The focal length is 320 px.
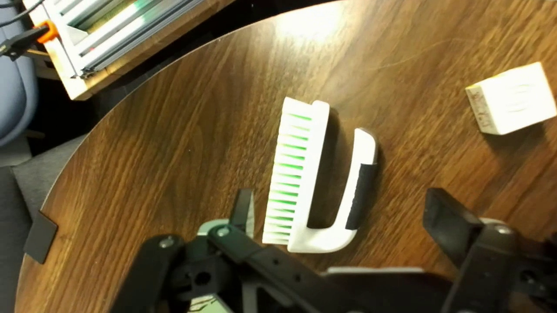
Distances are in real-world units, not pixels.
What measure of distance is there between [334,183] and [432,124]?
0.253 ft

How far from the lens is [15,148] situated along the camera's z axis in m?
1.537

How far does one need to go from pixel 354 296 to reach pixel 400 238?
169mm

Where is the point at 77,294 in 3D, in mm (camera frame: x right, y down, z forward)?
(-202, 135, 318)

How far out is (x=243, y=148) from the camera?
0.251 m

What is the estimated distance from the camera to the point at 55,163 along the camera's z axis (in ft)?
3.351

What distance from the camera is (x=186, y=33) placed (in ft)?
1.889

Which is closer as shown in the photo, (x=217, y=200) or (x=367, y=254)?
(x=367, y=254)

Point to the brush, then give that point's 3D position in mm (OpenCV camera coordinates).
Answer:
(310, 182), at (19, 15, 202)

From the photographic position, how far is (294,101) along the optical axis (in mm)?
208

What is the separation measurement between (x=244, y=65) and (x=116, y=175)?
15.3 centimetres

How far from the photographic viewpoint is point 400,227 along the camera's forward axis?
0.229m

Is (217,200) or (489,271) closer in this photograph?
(489,271)

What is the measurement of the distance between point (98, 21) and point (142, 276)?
23.17 inches

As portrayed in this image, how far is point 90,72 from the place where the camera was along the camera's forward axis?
57.8cm

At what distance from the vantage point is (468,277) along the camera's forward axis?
83 millimetres

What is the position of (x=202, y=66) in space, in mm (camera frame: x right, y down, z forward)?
(-61, -72, 249)

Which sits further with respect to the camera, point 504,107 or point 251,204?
point 504,107
